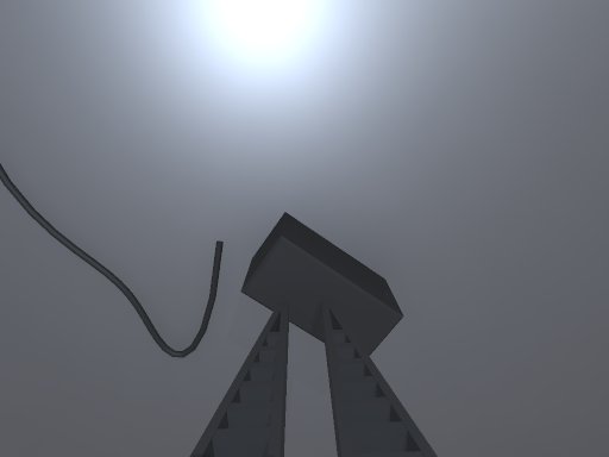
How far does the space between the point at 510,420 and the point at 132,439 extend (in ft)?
0.798

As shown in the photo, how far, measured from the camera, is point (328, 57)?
186mm

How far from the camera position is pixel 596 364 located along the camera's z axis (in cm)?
23.6

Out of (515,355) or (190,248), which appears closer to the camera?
(190,248)

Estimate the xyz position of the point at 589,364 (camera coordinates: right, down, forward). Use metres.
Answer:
(0.173, 0.083, 0.236)

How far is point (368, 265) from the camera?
217mm

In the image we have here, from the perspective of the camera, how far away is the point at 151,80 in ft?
0.617

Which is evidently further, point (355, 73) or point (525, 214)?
point (525, 214)

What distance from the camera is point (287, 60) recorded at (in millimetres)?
186

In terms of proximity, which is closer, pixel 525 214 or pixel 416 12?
pixel 416 12

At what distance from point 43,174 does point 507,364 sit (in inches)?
11.16

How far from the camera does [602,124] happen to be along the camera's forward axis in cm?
19.5

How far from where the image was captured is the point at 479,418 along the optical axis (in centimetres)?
24.7

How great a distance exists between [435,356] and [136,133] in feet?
0.687

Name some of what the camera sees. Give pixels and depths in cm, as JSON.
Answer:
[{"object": "block", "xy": [316, 279], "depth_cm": 17.1}]

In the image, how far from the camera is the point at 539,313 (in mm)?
226

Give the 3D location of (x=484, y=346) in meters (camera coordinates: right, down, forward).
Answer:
(0.108, 0.071, 0.232)

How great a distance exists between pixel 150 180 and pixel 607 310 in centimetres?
26.7
